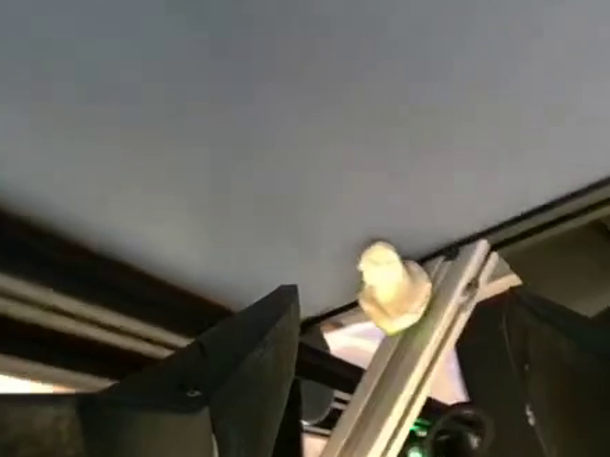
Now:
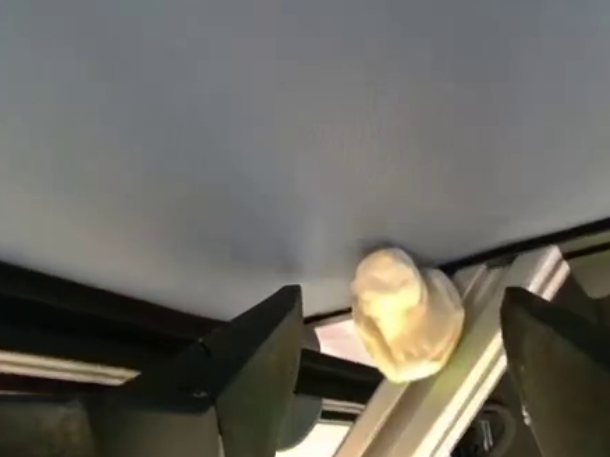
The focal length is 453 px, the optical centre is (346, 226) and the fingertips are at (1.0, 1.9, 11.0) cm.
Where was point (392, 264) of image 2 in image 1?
[382, 250]
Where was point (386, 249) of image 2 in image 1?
[379, 241]
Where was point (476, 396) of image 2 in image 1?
[445, 341]
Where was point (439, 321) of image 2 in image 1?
[416, 290]
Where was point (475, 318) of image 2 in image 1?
[438, 292]
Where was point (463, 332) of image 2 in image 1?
[431, 298]
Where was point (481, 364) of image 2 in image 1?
[446, 319]
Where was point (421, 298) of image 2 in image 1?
[403, 274]
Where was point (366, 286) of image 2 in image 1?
[366, 262]
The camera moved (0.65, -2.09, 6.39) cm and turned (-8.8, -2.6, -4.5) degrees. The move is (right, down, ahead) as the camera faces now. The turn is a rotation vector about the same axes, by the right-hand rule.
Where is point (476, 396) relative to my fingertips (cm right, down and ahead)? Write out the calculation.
Same point in image 1: (445, 341)
Lens distortion: small
Corrected for the turn = (445, 341) rotated by (8.8, 2.6, 4.5) degrees = (457, 278)
Parallax in y = 278 − 396 = -118 px
Pixels from centre = 278 − 226 = 52 px
Depth = (focal length × move down − pixels from centre × move ahead) ÷ parallax = (453 × (-2.09) − 52 × 6.39) ÷ (-118) = (-946.77 − 332.28) ÷ (-118) = -1279.05 ÷ (-118) = 10.8 cm
Right of the camera = (x − centre x) × depth ÷ focal length = (476 − 346) × 10.8 ÷ 453 = 3.1 cm
Down from the camera = (y − centre y) × depth ÷ focal length = (396 − 226) × 10.8 ÷ 453 = 4.1 cm
From the fingertips = (right, down, depth) − fingertips = (3.1, 4.1, 10.8) − (1.0, 1.9, 11.0) = (2.1, 2.2, -0.2) cm
Would the fingertips close on that exact spot? no
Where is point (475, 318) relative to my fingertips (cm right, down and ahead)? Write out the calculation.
Same point in image 1: (438, 292)
Lens distortion: small
Corrected for the turn = (438, 292) rotated by (8.8, 2.6, 4.5) degrees = (456, 230)
Parallax in y = 230 − 318 = -88 px
Pixels from centre = 230 − 226 = 4 px
Depth = (focal length × move down − pixels from centre × move ahead) ÷ parallax = (453 × (-2.09) − 4 × 6.39) ÷ (-88) = (-946.77 − 25.56) ÷ (-88) = -972.33 ÷ (-88) = 11.0 cm
Right of the camera = (x − centre x) × depth ÷ focal length = (475 − 346) × 11.0 ÷ 453 = 3.1 cm
Down from the camera = (y − centre y) × depth ÷ focal length = (318 − 226) × 11.0 ÷ 453 = 2.2 cm
From the fingertips = (right, down, depth) − fingertips = (3.1, 2.2, 11.0) − (1.0, 1.9, 11.0) = (2.1, 0.3, 0.0) cm
Would the fingertips close on that exact spot? maybe
